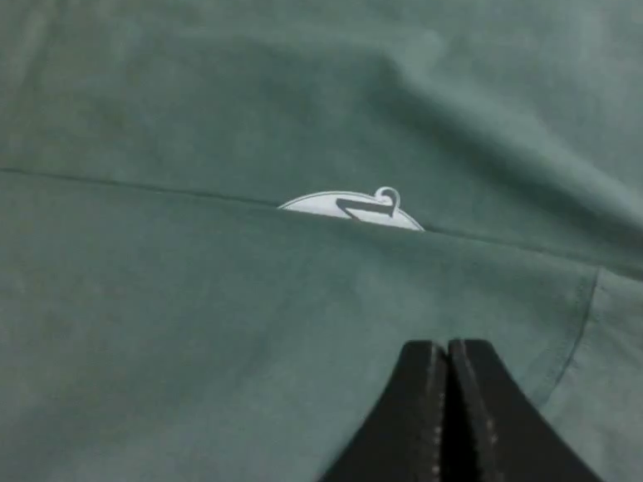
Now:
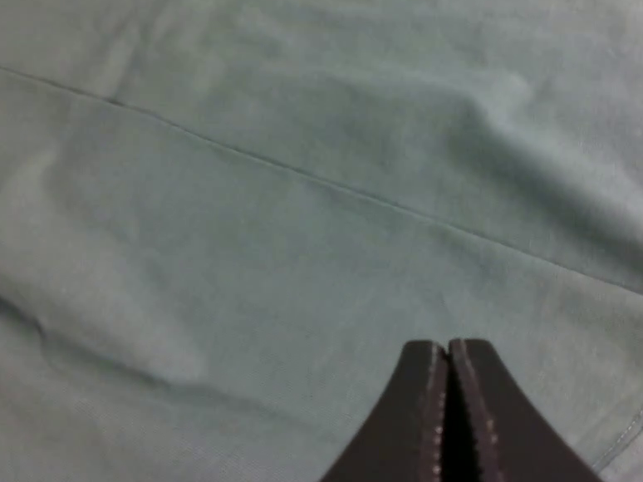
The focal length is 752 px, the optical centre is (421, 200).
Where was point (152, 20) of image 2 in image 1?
out of view
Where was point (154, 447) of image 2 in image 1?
[84, 409]
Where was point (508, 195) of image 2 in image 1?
[426, 147]
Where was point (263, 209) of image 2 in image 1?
[186, 173]
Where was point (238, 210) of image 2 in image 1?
[161, 175]
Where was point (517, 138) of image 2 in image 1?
[434, 92]
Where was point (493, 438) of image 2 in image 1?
on the gripper
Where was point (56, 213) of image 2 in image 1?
out of view
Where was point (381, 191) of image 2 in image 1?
[303, 149]
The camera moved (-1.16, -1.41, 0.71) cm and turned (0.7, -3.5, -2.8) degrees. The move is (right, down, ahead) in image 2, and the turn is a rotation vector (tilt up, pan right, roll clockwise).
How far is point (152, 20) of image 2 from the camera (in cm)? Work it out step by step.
Match in image 1: out of view, so can't triangulate
Depth: about 31.8 cm
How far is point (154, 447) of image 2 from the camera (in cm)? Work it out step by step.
Match in image 1: (84, 409)
Lens distortion: small
With the camera's turn undone = (84, 409) rotated by (-0.7, 3.5, 2.8) degrees = (127, 398)
Shift in y = 398 - 447 = -49 px
Pixels from centre = 398 - 200 = 198 px
Depth = (focal length * move down - pixels from centre * move ahead) / shift = (752 * (-1.41) - 198 * 0.71) / (-49) = (-1060.32 - 140.58) / (-49) = -1200.9 / (-49) = 24.5 cm
